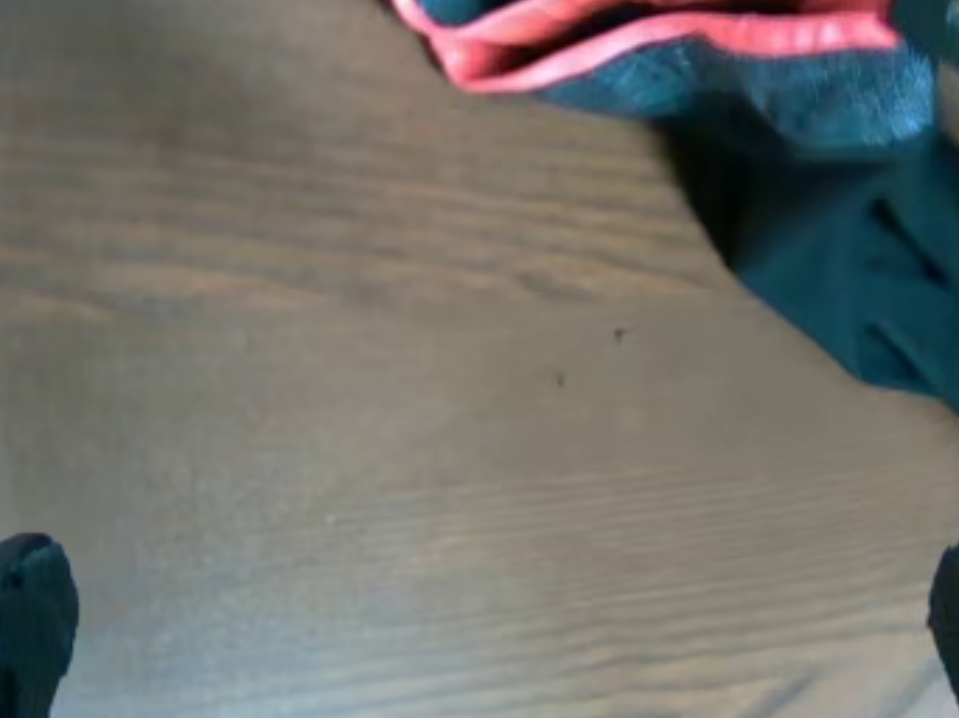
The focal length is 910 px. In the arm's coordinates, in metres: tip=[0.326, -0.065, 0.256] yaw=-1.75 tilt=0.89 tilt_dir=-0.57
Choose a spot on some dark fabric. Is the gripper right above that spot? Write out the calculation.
Dark fabric: pixel (867, 228)
Where the gripper would land: (186, 583)
Gap right in the image: about 0.331 m
Gap up in the image: about 0.184 m
Image right, in the arm's axes = (cos(yaw), sin(yaw)) = (cos(-1.75), sin(-1.75)) = (-0.178, -0.984)
Image up, in the arm's axes = (-sin(yaw), cos(yaw)) = (0.984, -0.178)
Move = gap right * image right + gap up * image up = 0.331 * (-0.178, -0.984) + 0.184 * (0.984, -0.178) = (0.122, -0.358) m
New position = tip + move = (0.326, -0.065) + (0.122, -0.358) = (0.448, -0.423) m
Length of the move = sqrt(0.122^2 + (-0.358)^2) = 0.378 m
Lined up (within 0.02 m)? 0.378 >= 0.02, so no
